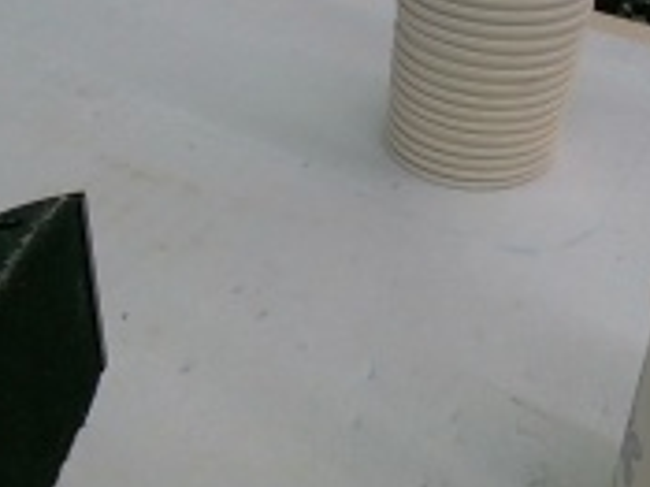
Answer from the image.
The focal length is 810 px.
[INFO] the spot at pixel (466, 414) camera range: 233 mm
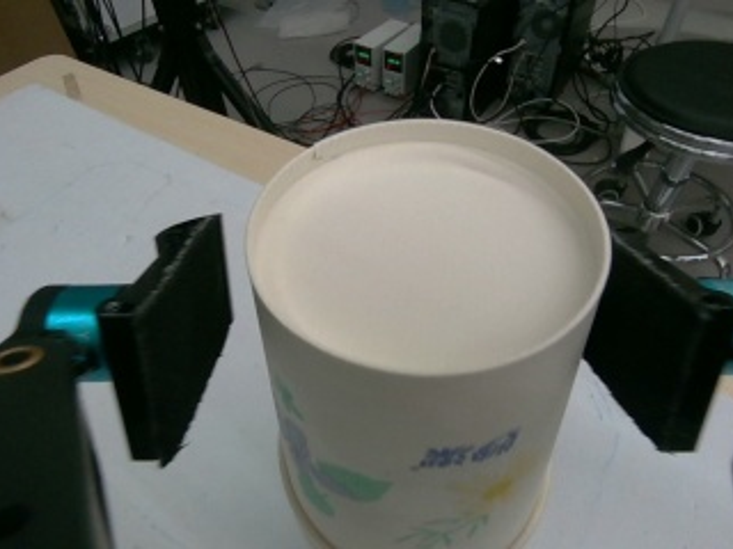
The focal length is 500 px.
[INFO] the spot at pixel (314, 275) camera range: 65 mm
